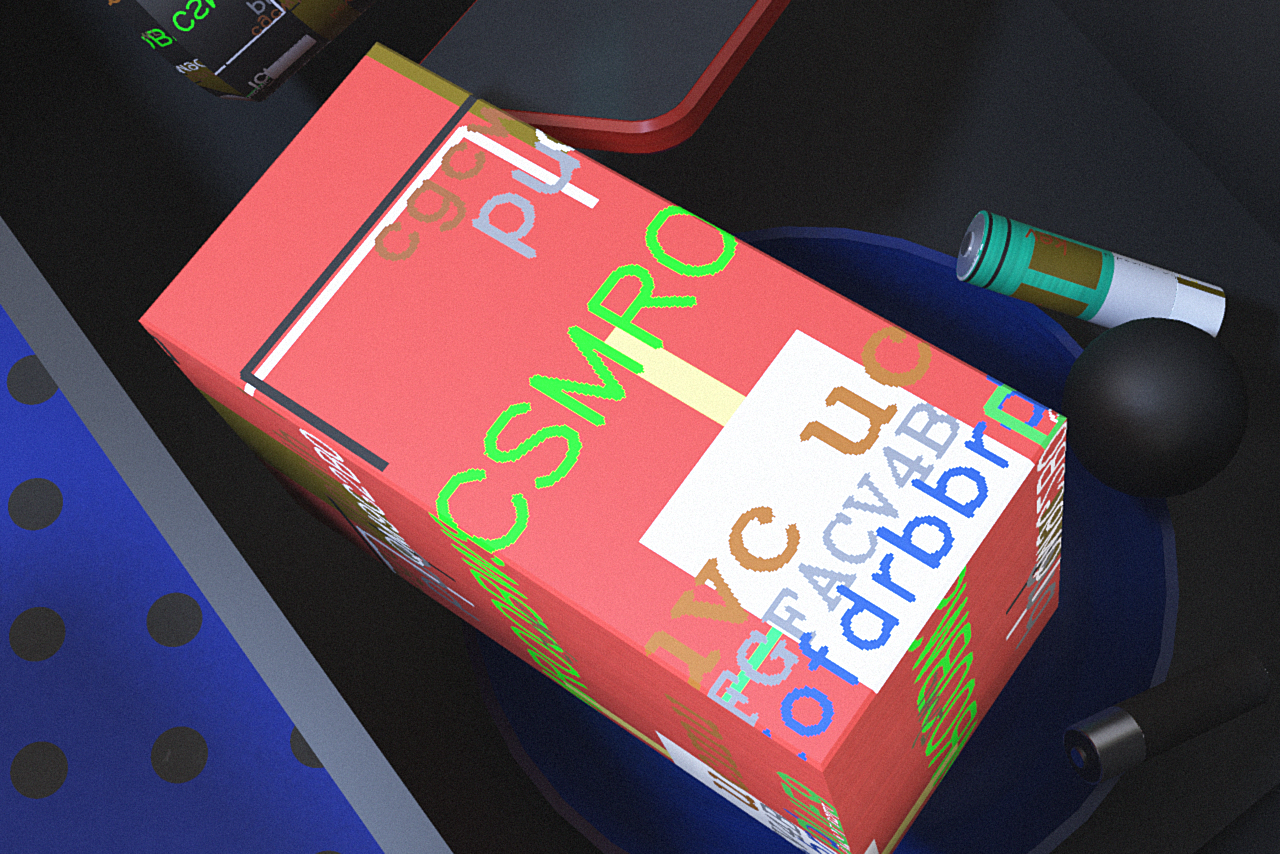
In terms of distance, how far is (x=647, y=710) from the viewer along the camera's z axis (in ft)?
1.146

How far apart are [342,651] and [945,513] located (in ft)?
0.786

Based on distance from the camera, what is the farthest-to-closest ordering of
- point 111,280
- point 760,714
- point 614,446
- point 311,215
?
point 111,280
point 311,215
point 614,446
point 760,714

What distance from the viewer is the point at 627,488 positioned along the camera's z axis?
31.4 cm

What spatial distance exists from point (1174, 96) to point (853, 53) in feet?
0.297

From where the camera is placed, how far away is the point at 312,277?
0.342m

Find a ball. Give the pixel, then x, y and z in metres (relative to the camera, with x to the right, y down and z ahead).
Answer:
(1155, 407), at (0.116, -0.004, 0.441)

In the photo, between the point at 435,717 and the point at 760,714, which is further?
the point at 435,717

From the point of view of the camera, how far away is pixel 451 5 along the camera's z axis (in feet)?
1.853

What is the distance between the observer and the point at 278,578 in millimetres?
509

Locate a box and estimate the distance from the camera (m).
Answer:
[632,450], 0.317 m

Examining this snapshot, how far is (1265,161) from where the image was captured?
52.6 cm

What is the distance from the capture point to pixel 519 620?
0.357 m

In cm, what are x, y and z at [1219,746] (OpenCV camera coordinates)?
(14.8, 8.2, 49.9)

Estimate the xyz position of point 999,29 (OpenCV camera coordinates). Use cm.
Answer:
(10.4, -11.5, 56.6)

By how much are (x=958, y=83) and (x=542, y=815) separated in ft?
0.781

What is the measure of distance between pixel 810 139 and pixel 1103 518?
139 mm

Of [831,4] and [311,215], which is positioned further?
[831,4]

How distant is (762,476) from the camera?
1.019ft
